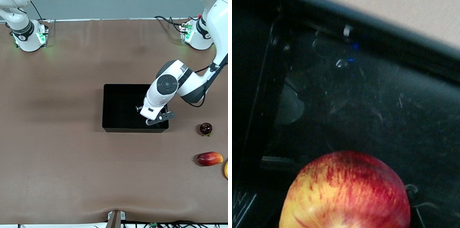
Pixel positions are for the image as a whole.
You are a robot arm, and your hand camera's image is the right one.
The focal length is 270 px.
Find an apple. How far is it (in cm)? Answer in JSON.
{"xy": [344, 227], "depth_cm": 12.1}
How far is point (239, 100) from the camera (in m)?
0.192
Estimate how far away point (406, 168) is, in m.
0.237
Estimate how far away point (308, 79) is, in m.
0.213
